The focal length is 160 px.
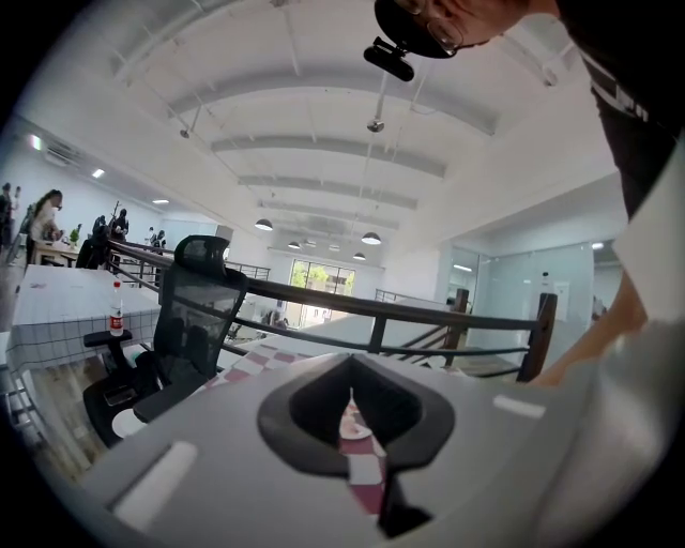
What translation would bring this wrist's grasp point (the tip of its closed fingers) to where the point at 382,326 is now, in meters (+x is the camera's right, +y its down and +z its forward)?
(0.166, 0.201, 0.625)

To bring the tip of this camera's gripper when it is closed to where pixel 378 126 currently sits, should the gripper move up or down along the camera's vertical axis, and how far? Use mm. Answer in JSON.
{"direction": "up", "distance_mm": 1675}

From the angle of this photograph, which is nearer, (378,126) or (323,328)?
(378,126)

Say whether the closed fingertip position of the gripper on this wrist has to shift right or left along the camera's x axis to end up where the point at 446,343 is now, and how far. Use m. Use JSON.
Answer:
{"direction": "right", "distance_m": 1.526}

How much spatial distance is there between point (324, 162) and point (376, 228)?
3.146 metres

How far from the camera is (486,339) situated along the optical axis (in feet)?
9.216

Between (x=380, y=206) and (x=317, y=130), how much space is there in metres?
2.756

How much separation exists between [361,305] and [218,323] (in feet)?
2.011

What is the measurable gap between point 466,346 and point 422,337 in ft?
7.236

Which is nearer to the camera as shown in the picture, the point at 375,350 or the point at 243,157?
the point at 375,350

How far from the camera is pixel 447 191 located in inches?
110.18

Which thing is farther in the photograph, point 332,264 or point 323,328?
point 332,264

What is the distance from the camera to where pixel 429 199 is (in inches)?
140.73

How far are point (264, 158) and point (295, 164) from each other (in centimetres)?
79.8

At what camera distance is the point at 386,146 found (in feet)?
8.092

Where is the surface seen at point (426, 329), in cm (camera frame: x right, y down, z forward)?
(122.0, 84.6, 223.2)

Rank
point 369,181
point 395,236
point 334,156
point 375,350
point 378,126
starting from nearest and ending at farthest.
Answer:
1. point 375,350
2. point 378,126
3. point 334,156
4. point 369,181
5. point 395,236

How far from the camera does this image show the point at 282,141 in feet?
8.691

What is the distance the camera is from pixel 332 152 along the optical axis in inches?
112.99

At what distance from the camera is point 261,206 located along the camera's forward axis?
16.973 feet

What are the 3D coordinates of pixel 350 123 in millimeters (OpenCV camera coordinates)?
(77, -2542, 2153)

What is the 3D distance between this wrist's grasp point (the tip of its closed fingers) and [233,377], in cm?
51.1

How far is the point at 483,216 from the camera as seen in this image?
1.879 metres

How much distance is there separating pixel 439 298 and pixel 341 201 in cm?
381.3

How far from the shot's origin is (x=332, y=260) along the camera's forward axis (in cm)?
602.1

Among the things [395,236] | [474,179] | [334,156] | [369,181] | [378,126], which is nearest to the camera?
[378,126]

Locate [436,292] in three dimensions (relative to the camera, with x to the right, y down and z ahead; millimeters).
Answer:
(1936, 415, 3197)
